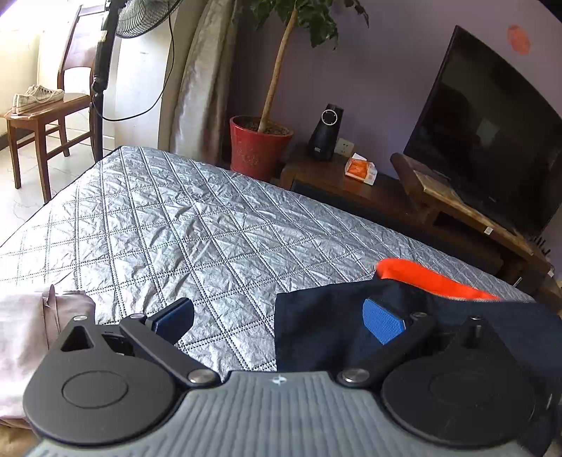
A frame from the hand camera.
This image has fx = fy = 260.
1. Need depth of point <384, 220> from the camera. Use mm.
884 millimeters
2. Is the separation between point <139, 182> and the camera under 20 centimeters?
No
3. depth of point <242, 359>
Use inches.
9.0 inches
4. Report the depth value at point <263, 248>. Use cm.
35.6 centimeters
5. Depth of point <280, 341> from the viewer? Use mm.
253 millimeters
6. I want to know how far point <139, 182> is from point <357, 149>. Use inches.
41.9 inches
